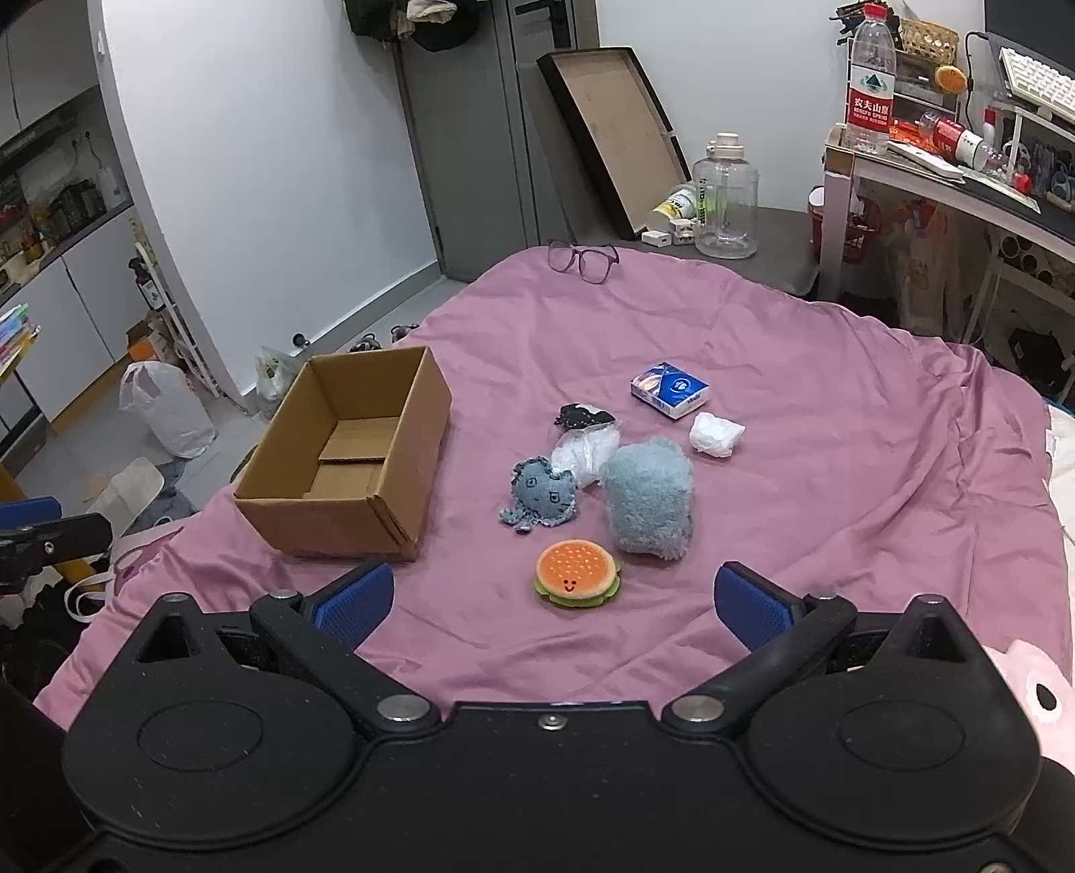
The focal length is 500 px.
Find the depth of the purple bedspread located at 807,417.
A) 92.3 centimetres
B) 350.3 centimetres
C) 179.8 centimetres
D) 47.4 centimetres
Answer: D
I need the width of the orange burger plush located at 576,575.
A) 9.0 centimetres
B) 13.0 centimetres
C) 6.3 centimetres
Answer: C
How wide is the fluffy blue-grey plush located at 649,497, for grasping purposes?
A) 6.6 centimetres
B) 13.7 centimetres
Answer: A
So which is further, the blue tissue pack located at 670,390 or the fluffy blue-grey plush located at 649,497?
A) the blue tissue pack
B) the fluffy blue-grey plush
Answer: A
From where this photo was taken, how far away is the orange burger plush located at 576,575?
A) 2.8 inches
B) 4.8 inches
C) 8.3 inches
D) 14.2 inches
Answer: D
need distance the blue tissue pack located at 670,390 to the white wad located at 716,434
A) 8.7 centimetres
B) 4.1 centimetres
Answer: A
